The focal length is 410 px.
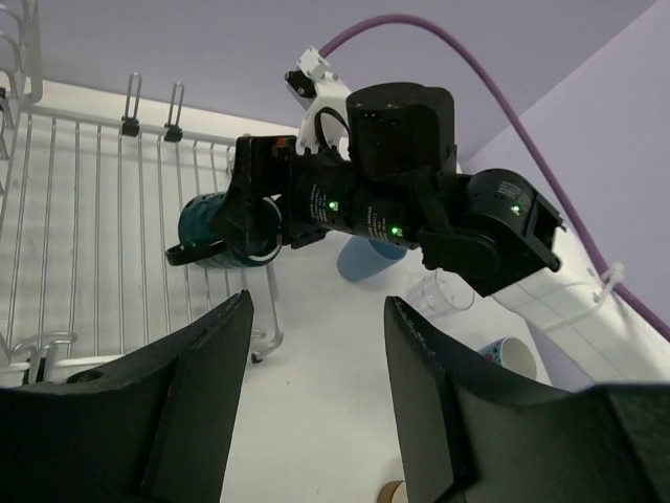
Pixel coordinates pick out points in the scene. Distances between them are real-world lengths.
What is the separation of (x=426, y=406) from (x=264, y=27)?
60.8 centimetres

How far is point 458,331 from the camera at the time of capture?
0.738 m

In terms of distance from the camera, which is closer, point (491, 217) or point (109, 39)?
point (491, 217)

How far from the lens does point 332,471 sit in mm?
516

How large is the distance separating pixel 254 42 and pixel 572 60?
609 mm

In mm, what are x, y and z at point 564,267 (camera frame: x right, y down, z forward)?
(154, 9, 271)

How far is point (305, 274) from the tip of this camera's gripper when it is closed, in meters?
0.482

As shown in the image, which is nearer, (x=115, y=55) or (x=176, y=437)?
(x=176, y=437)

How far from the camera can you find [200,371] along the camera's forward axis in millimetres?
94

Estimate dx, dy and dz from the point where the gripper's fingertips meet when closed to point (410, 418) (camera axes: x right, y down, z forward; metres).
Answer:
(0.025, 0.023, -0.048)

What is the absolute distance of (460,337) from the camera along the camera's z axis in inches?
28.87

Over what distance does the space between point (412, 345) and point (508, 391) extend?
0.033 metres

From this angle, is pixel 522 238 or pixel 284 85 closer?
pixel 522 238

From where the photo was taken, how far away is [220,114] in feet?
2.263

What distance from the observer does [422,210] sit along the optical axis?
0.940 ft

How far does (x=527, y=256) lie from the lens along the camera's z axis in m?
0.264

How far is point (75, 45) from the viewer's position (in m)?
0.528

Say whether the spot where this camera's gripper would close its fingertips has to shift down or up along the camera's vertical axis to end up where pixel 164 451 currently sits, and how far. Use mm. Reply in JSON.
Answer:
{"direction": "down", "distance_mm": 19}

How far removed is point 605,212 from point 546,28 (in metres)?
0.349

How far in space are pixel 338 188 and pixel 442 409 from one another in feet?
0.893

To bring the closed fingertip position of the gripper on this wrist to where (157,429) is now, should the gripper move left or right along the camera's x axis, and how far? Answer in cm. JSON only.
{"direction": "left", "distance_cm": 2.5}

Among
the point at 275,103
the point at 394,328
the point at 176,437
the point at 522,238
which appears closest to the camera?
the point at 176,437

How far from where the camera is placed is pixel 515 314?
84.3 cm

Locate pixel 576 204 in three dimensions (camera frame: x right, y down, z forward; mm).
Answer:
(485, -99, 812)

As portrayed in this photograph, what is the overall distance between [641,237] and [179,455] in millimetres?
864

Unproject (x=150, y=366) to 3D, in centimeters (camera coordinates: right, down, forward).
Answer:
(-3.7, 2.3, 8.2)

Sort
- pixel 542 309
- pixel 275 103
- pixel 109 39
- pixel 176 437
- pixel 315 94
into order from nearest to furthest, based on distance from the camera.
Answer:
pixel 176 437 → pixel 542 309 → pixel 315 94 → pixel 109 39 → pixel 275 103
